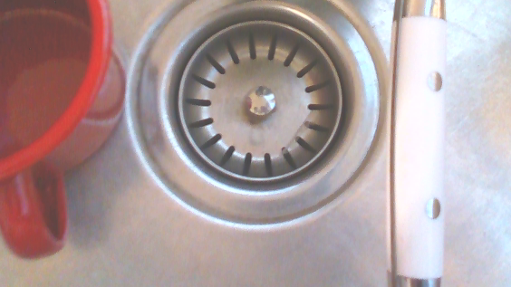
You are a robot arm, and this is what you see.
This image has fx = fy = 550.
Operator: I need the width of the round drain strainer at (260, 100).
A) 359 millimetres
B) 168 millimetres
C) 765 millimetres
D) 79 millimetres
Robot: D
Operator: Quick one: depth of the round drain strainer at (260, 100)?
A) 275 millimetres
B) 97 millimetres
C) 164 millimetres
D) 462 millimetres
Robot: A
